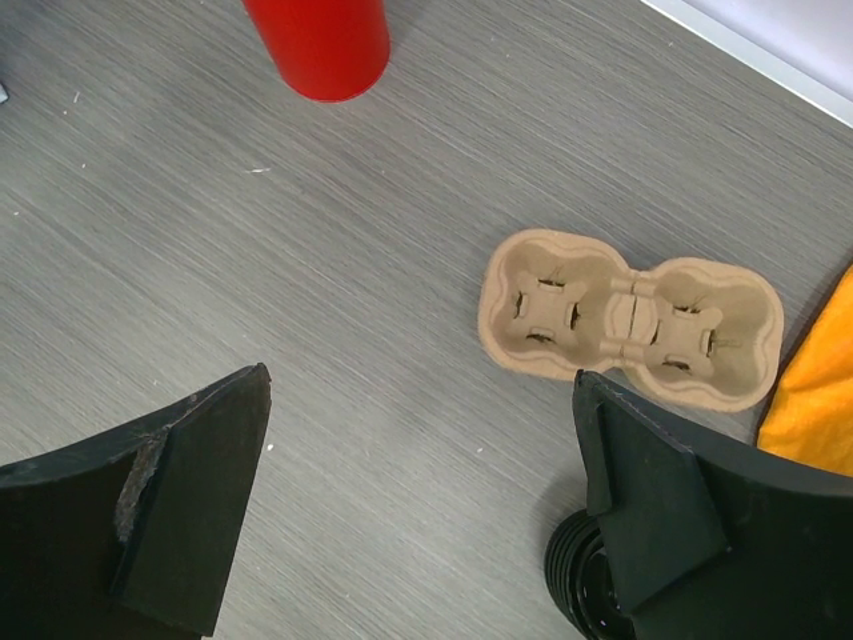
1. How much do the fingers need to go left or right to get in line with the moulded cardboard cup carrier, in meters?
Right by 0.143 metres.
2. How far ahead along the tool axis is the moulded cardboard cup carrier from the TCP, in meters?
~0.155 metres.
